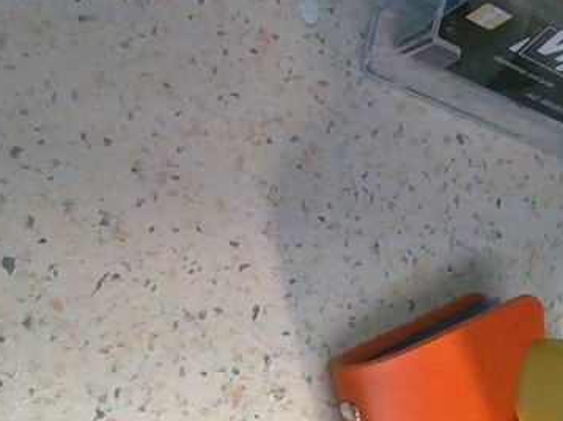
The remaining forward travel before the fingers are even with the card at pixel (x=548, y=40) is 5 inches.
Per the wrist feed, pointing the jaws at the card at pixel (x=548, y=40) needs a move up.
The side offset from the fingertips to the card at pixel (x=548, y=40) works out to 4 inches to the right.
